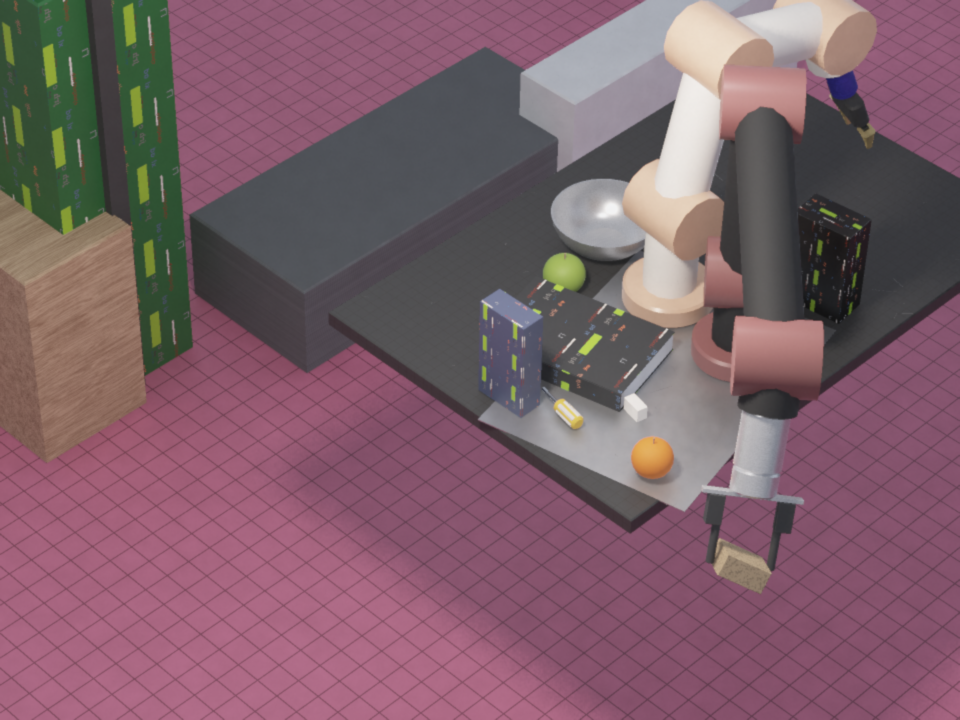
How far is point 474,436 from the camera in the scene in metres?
5.058

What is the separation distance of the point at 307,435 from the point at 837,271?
1.329m

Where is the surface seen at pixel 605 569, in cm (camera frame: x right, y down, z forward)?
(22.0, 36.7, 480.9)

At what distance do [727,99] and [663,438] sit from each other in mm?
523

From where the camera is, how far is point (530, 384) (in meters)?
3.928

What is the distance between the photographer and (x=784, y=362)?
3.486 metres

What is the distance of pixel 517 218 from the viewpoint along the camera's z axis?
430.2 centimetres

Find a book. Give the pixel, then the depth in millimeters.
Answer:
(594,344), 4026 millimeters

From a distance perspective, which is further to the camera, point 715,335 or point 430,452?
point 430,452

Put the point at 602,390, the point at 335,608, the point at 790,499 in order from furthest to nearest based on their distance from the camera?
the point at 335,608
the point at 602,390
the point at 790,499

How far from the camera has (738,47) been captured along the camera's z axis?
12.557 feet

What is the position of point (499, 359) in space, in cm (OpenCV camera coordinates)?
(2.8, -0.1, 392.2)

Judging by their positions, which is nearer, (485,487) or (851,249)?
(851,249)

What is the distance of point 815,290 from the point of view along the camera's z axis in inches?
162.05

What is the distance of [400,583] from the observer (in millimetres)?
4776

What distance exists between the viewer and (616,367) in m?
3.989

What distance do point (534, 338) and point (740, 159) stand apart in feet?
1.356

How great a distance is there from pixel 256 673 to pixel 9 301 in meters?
0.785
